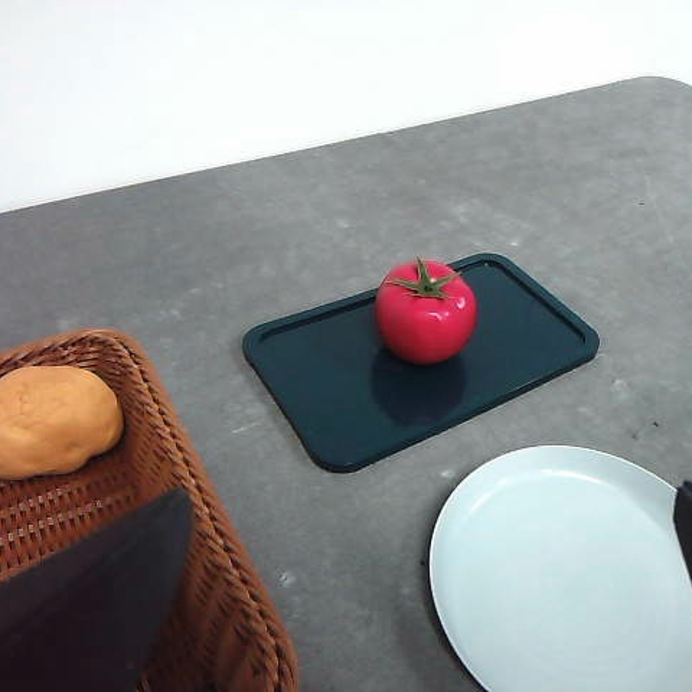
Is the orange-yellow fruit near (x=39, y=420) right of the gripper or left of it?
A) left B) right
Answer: A
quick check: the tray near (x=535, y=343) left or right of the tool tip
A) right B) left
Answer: A
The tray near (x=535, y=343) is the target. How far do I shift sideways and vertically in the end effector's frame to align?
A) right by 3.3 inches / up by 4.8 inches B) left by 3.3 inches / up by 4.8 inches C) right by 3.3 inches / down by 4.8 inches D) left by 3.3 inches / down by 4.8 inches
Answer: C
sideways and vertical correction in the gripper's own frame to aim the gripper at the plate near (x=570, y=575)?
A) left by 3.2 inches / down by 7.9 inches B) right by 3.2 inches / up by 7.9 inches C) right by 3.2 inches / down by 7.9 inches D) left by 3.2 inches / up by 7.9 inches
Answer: C
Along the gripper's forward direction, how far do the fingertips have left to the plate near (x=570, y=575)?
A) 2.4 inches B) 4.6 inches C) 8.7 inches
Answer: C
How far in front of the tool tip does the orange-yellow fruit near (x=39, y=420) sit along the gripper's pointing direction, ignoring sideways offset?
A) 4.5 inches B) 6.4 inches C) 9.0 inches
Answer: C
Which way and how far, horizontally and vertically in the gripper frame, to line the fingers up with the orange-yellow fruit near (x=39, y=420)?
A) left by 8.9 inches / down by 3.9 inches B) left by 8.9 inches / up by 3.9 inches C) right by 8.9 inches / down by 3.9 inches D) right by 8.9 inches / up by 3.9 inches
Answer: A
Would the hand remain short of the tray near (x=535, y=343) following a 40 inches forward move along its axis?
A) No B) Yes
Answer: A
